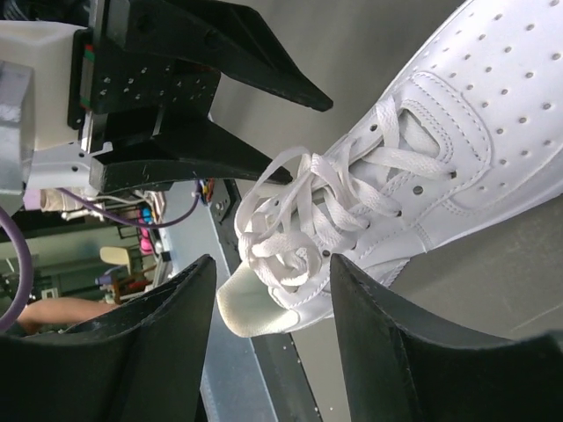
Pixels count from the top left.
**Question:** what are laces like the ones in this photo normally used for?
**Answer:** they're used to tighten and fasten a shoe on someone's foot.

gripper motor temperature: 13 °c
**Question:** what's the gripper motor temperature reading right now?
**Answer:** the gripper motor is reading 13 °c.

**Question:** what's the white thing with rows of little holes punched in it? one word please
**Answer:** shoe

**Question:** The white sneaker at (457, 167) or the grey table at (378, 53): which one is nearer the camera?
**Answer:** the white sneaker

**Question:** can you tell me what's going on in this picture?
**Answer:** a white lace-up shoe lies on a grey surface between black gripper fingers, with another black two-fingered gripper reaching in from the left and a cluttered background behind it.

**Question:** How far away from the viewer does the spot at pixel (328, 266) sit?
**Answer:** 16.7 cm

